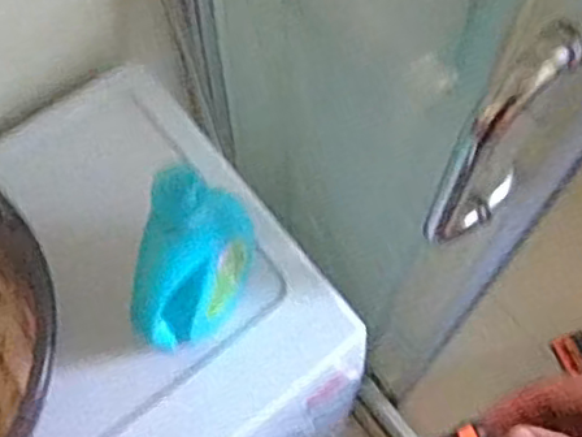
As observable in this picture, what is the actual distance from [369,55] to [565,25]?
602mm

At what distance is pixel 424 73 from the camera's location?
107.7 cm

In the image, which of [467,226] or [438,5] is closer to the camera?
[467,226]

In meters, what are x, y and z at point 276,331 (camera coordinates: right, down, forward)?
(-0.015, 0.114, 0.809)

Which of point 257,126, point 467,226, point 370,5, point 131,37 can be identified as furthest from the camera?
point 257,126

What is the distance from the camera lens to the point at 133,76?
88.3 centimetres

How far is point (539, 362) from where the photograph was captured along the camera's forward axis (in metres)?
1.650

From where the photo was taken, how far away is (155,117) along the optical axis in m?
0.874

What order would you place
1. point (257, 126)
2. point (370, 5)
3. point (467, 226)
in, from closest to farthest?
1. point (467, 226)
2. point (370, 5)
3. point (257, 126)

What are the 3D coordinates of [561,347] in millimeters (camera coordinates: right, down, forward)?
(442, 211, 1296)

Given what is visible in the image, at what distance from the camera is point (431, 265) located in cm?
124.1

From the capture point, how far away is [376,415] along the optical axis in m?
1.496

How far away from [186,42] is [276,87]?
182 millimetres

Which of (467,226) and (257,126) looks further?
(257,126)

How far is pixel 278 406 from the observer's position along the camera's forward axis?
81.8cm

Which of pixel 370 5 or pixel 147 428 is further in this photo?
pixel 370 5

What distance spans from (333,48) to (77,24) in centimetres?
35.0

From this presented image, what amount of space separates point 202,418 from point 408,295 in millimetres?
600

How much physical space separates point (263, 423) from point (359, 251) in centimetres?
53.0

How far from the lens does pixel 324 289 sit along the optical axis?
2.621ft

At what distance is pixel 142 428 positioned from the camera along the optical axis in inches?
31.48

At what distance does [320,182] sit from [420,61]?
0.256 metres

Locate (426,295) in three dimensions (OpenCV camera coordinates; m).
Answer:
(0.224, 0.128, 1.312)
